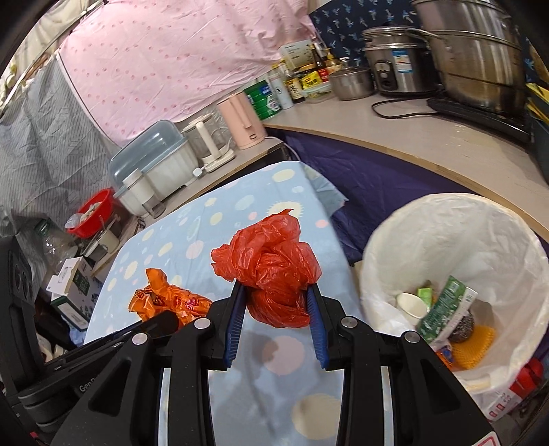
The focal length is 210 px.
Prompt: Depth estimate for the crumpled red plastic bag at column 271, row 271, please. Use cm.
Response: 9.9

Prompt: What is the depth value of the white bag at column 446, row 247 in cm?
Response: 26.3

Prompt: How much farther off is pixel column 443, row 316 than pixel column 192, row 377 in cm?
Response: 16.8

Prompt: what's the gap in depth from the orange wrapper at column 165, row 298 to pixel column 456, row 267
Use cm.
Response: 10.8

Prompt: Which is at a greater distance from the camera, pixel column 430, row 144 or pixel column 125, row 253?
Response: pixel column 125, row 253

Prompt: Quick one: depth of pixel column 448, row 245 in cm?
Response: 25.8

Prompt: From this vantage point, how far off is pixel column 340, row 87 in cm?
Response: 63.6

